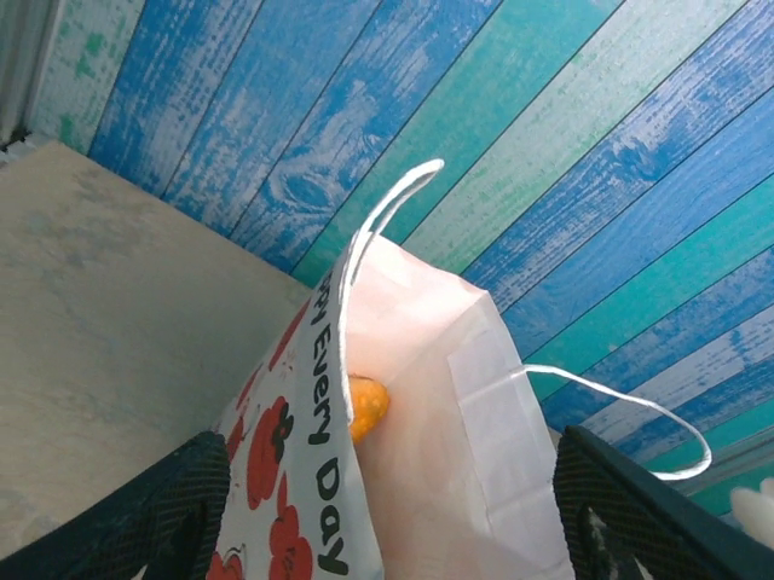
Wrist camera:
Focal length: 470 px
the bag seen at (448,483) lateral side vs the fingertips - Right.
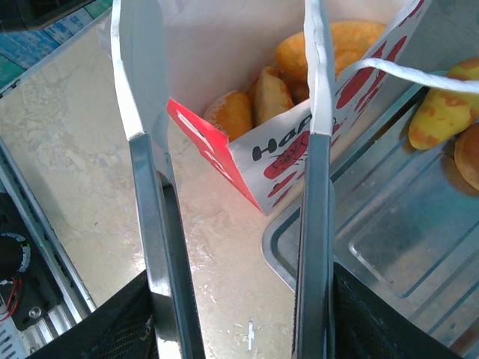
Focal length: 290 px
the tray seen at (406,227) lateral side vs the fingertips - Right.
